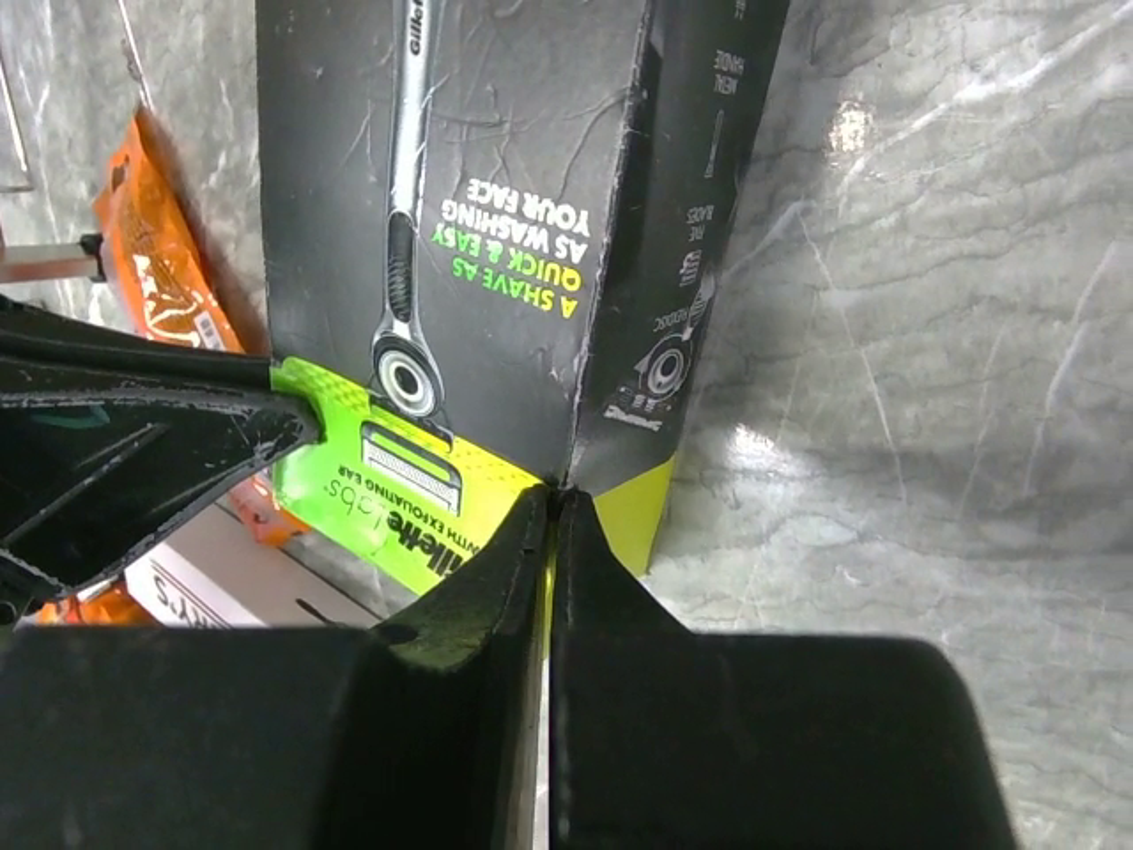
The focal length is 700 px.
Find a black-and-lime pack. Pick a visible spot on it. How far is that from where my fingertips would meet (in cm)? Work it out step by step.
Where the fingertips would meet: pixel (555, 507), depth ≈ 14.9 cm
Black-and-lime pack: pixel (501, 177), depth ≈ 12.3 cm
Forward = object depth - fingertip depth = 12.3 - 14.9 = -2.6 cm
Right of the fingertips ≈ -0.9 cm
Down from the fingertips ≈ -6.2 cm
Total distance = sqrt(forward^2 + right^2 + down^2) = sqrt((-2.6)^2 + (-0.9)^2 + (-6.2)^2) = 6.8 cm
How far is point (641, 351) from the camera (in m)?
0.140
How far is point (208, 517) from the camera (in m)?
0.328
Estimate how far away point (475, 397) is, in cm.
14.7
